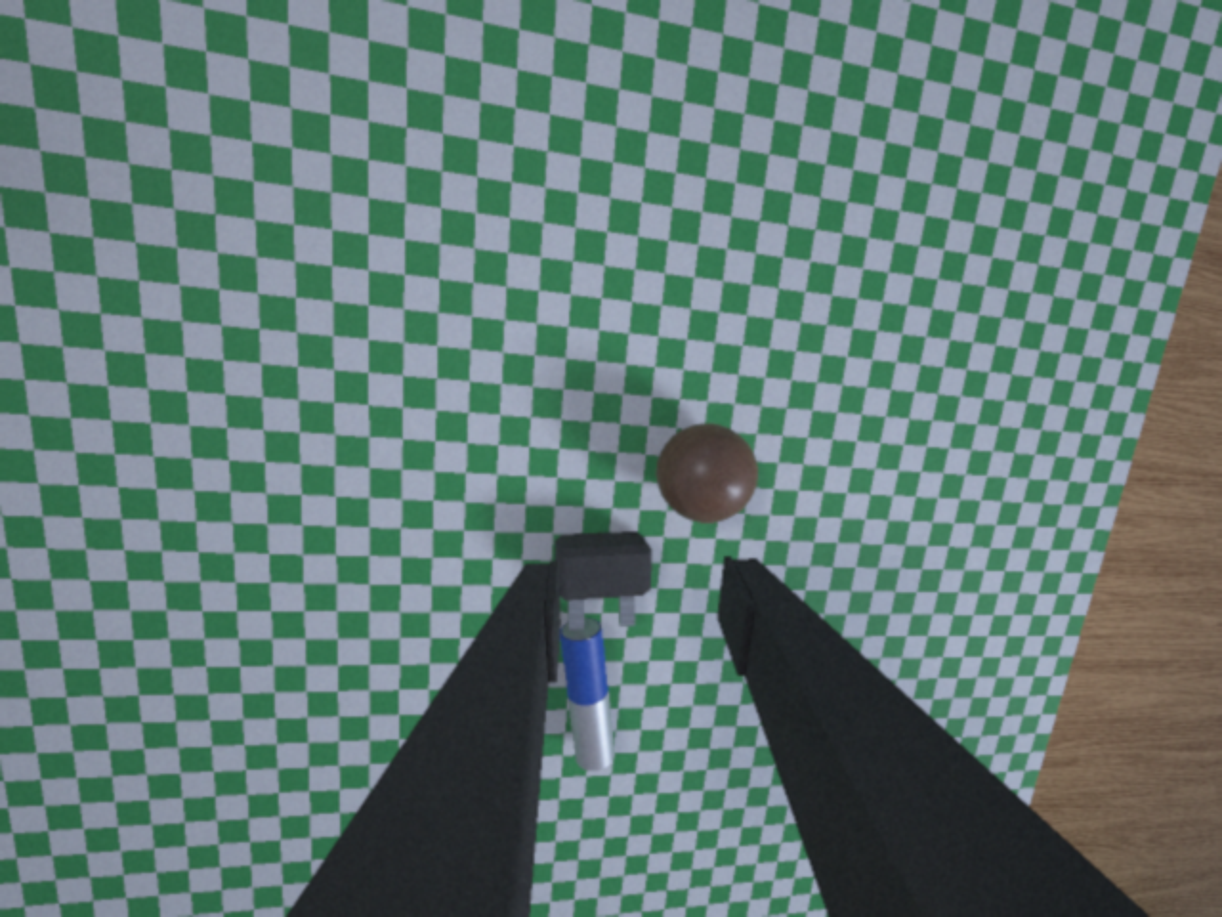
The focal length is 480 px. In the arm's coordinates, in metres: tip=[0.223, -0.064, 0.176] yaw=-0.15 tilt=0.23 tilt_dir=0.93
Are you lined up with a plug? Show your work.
Plug: at (602, 572)
Going straight down, the gripper lands at: (584, 471)
Error right in the picture ≈ 0.004 m
Error up in the picture ≈ -0.036 m
Picture right, in the arm's axes = (cos(yaw), sin(yaw)) = (cos(-0.15), sin(-0.15)) = (0.989, -0.149)
Picture up, in the arm's axes = (-sin(yaw), cos(yaw)) = (0.149, 0.989)
Move = error right × picture right + error up × picture up = 0.004 × (0.989, -0.149) + (-0.036) × (0.149, 0.989) = (-0.001, -0.036) m
New position = tip + move = (0.223, -0.064) + (-0.001, -0.036) = (0.222, -0.100) m
Distance to move = √((-0.001)² + (-0.036)²) = 0.036 m
Lined up (within 0.02 m)? 0.036 ≥ 0.02, so no
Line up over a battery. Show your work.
Battery: at (589, 694)
Going straight down, the gripper lands at: (584, 471)
Error right in the picture ≈ -0.001 m
Error up in the picture ≈ -0.093 m
Picture right, in the arm's axes = (cos(yaw), sin(yaw)) = (cos(-0.15), sin(-0.15)) = (0.989, -0.149)
Picture up, in the arm's axes = (-sin(yaw), cos(yaw)) = (0.149, 0.989)
Move = error right × picture right + error up × picture up = -0.001 × (0.989, -0.149) + (-0.093) × (0.149, 0.989) = (-0.015, -0.092) m
New position = tip + move = (0.223, -0.064) + (-0.015, -0.092) = (0.208, -0.156) m
Distance to move = √((-0.015)² + (-0.092)²) = 0.093 m
Lined up to begin with (within 0.02 m)? 0.093 ≥ 0.02, so no
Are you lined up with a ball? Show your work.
Ball: at (707, 472)
Going straight down, the gripper lands at: (584, 471)
Error right in the picture ≈ 0.041 m
Error up in the picture ≈ 0.006 m
Picture right, in the arm's axes = (cos(yaw), sin(yaw)) = (cos(-0.15), sin(-0.15)) = (0.989, -0.149)
Picture up, in the arm's axes = (-sin(yaw), cos(yaw)) = (0.149, 0.989)
Move = error right × picture right + error up × picture up = 0.041 × (0.989, -0.149) + 0.006 × (0.149, 0.989) = (0.041, 0.000) m
New position = tip + move = (0.223, -0.064) + (0.041, 0.000) = (0.264, -0.064) m
Distance to move = √(0.041² + 0.000²) = 0.041 m
Lined up (within 0.02 m)? 0.041 ≥ 0.02, so no
